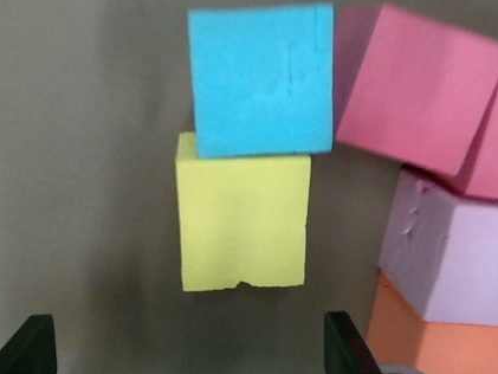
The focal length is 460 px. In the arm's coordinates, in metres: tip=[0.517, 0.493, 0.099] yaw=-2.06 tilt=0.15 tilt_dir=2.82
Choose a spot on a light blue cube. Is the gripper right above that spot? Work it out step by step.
Light blue cube: at (262, 78)
Where the gripper would land: (192, 268)
Offset right in the image ≈ 0.028 m
Offset up in the image ≈ 0.082 m
Image right, in the arm's axes = (cos(yaw), sin(yaw)) = (cos(-2.06), sin(-2.06)) = (-0.470, -0.883)
Image up, in the arm's axes = (-sin(yaw), cos(yaw)) = (0.883, -0.470)
Move = offset right × image right + offset up × image up = 0.028 × (-0.470, -0.883) + 0.082 × (0.883, -0.470) = (0.059, -0.063) m
Goal = tip + move = (0.517, 0.493) + (0.059, -0.063) = (0.576, 0.430) m
Distance to move = √(0.059² + (-0.063)²) = 0.086 m
Lined up (within 0.02 m)? 0.086 ≥ 0.02, so no
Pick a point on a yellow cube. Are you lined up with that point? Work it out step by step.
Yellow cube: at (241, 225)
Where the gripper would land: (192, 268)
Offset right in the image ≈ 0.021 m
Offset up in the image ≈ 0.019 m
Image right, in the arm's axes = (cos(yaw), sin(yaw)) = (cos(-2.06), sin(-2.06)) = (-0.470, -0.883)
Image up, in the arm's axes = (-sin(yaw), cos(yaw)) = (0.883, -0.470)
Move = offset right × image right + offset up × image up = 0.021 × (-0.470, -0.883) + 0.019 × (0.883, -0.470) = (0.007, -0.027) m
Goal = tip + move = (0.517, 0.493) + (0.007, -0.027) = (0.524, 0.466) m
Distance to move = √(0.007² + (-0.027)²) = 0.028 m
Lined up (within 0.02 m)? 0.028 ≥ 0.02, so no
